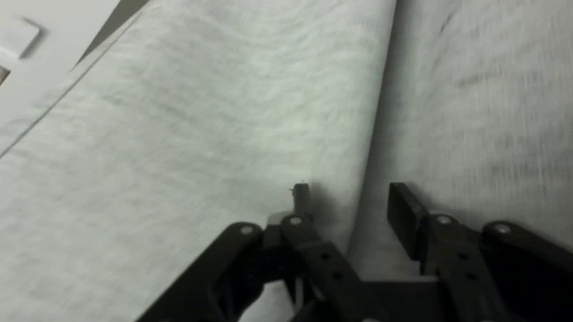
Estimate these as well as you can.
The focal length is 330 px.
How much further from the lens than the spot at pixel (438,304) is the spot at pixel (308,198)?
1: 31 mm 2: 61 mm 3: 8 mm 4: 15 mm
2
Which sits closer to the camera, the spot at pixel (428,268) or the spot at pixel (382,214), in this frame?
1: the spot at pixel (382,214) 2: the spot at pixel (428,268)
2
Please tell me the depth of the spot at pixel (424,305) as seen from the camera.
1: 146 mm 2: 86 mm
2
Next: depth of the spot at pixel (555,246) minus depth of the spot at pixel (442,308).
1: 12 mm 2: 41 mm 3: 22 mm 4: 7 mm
3
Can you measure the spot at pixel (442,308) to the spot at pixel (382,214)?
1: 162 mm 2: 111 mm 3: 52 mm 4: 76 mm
2
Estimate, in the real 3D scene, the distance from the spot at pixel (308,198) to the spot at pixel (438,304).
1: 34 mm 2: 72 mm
2
